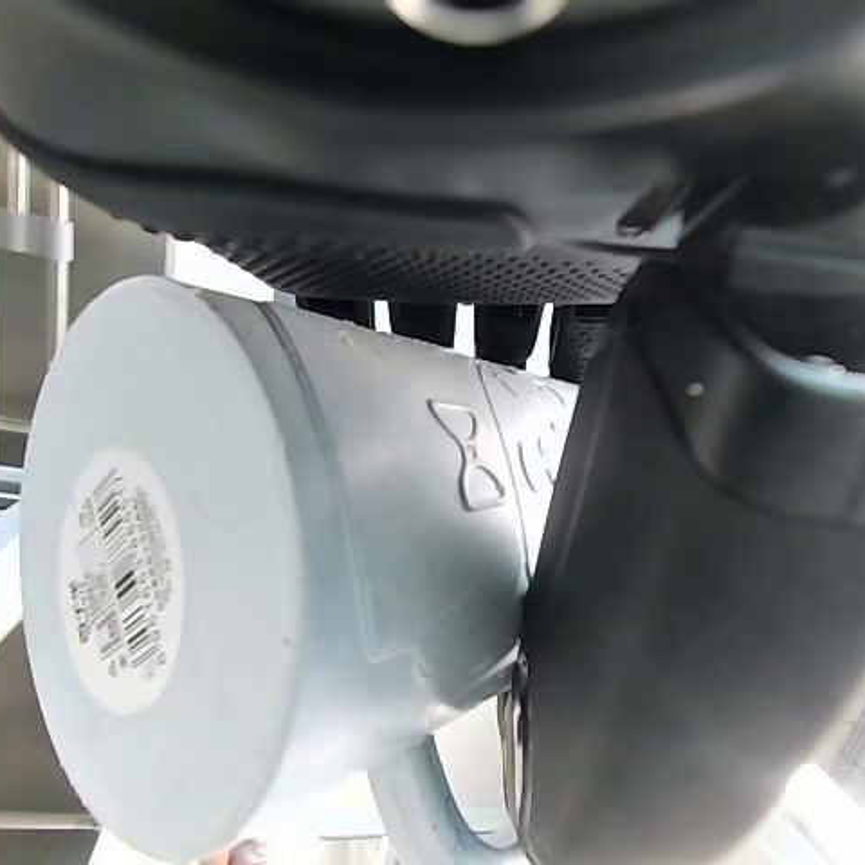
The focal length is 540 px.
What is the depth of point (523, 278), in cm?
7.1
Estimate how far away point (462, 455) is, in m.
0.073
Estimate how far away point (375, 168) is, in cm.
4.7
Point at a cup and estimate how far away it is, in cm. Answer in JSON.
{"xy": [285, 505], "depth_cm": 5.3}
